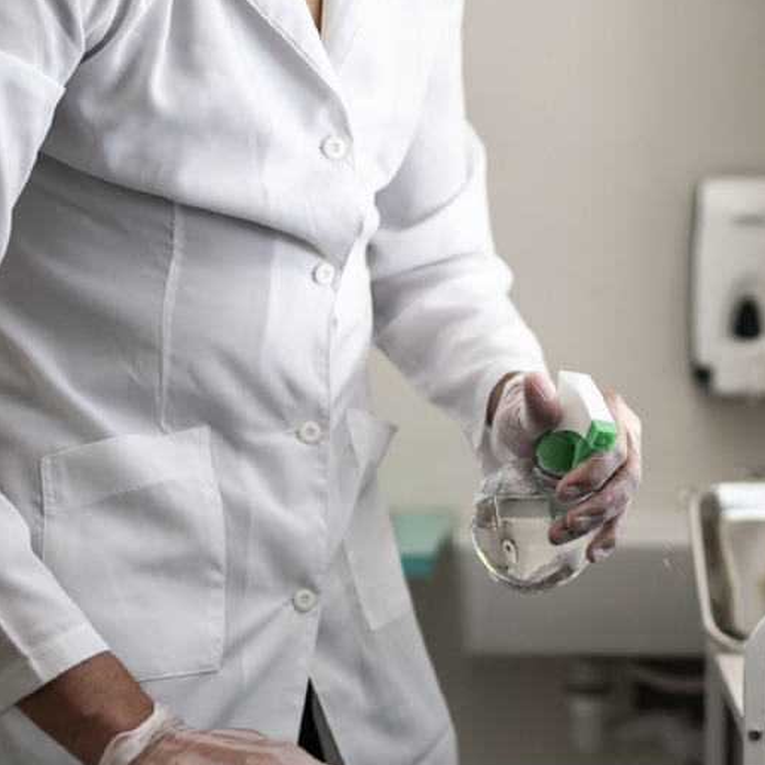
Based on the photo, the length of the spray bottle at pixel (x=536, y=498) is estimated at 0.17 m.
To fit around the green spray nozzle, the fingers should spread 0.04 m.
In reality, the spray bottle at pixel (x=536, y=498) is 0.09 m wide.
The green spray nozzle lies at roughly 1.37 m from the camera.
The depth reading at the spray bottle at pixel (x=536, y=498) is 1.44 m.
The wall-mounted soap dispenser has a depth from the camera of 2.52 m.
